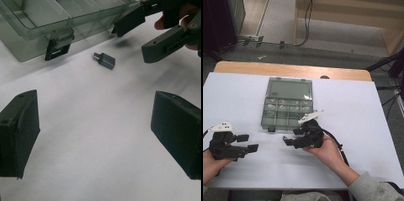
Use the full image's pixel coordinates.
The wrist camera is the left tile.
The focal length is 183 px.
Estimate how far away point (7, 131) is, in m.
0.07
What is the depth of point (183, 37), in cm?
17.3
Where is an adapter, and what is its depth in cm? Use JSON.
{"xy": [105, 59], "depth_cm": 21.0}
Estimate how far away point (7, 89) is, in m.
0.15
